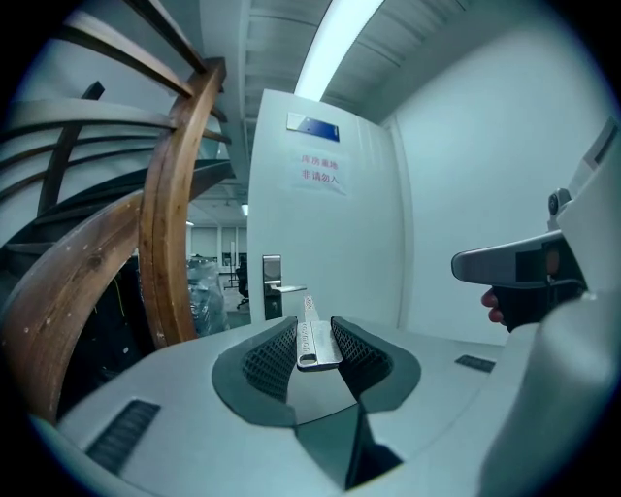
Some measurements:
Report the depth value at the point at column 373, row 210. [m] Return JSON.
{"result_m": 0.735}
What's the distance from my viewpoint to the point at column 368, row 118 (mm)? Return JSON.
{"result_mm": 1021}
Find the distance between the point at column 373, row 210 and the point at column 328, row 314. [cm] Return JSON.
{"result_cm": 57.3}
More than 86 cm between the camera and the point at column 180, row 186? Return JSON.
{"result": false}
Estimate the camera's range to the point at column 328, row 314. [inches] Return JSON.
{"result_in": 25.2}
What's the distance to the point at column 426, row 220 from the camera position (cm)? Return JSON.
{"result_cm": 68.6}
